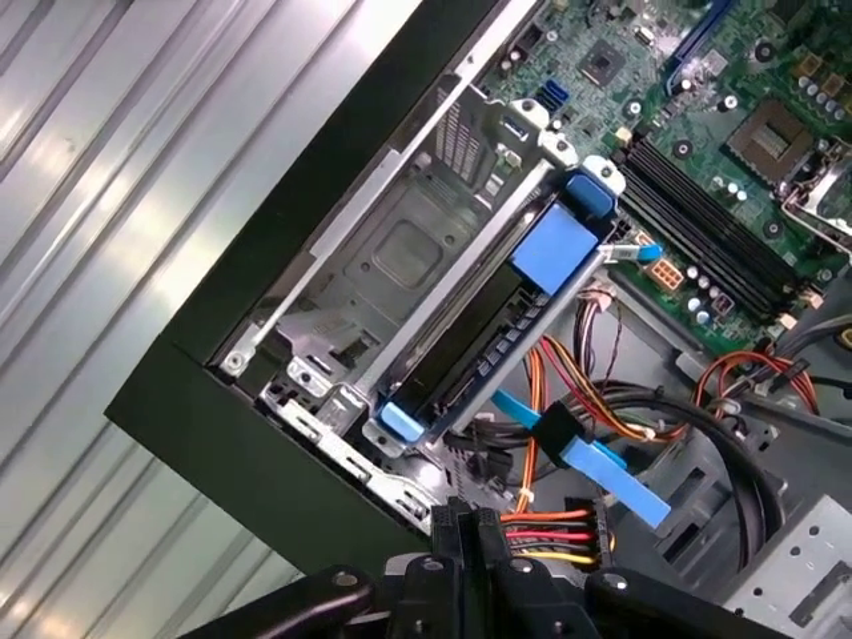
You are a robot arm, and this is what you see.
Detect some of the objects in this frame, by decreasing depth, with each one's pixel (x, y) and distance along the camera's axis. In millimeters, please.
black cable bundle: [795, 341]; 319 mm
black cable bundle: [587, 309]; 319 mm
green motherboard: [750, 100]; 316 mm
black RAM slot: [658, 195]; 315 mm
orange wire bundle: [803, 385]; 290 mm
orange wire bundle: [567, 369]; 284 mm
orange wire bundle: [538, 400]; 282 mm
black cable bundle: [760, 513]; 232 mm

